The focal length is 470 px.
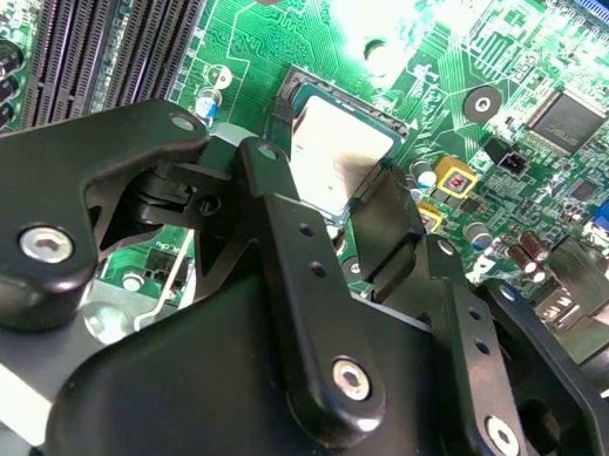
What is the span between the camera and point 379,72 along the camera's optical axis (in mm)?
138

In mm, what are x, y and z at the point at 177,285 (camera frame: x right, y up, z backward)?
(-48, -22, -174)

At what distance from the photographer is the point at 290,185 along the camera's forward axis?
0.348ft

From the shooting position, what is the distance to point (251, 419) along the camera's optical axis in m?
0.06

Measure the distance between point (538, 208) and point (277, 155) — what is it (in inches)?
4.36

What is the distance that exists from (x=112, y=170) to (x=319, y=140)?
0.07 meters

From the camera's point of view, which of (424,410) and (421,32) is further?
(421,32)

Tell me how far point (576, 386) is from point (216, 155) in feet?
0.32

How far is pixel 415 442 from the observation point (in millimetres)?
71

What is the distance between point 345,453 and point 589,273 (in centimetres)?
14.4

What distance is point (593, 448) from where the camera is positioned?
88 millimetres

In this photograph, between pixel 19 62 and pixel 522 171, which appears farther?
pixel 522 171

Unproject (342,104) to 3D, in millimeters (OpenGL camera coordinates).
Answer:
(11, 37, -142)

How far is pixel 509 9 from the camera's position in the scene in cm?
13.2

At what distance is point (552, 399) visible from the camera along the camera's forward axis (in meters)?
0.10

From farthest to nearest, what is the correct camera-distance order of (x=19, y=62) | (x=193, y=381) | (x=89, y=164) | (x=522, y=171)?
(x=522, y=171)
(x=19, y=62)
(x=89, y=164)
(x=193, y=381)

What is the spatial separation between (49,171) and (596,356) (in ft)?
0.52

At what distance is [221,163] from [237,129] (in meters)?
0.03

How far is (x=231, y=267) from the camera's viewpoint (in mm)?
98

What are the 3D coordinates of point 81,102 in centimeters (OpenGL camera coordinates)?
(-6.5, 3.6, -13.4)

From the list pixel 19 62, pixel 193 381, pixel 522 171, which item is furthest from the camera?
pixel 522 171

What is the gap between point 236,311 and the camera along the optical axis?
75mm
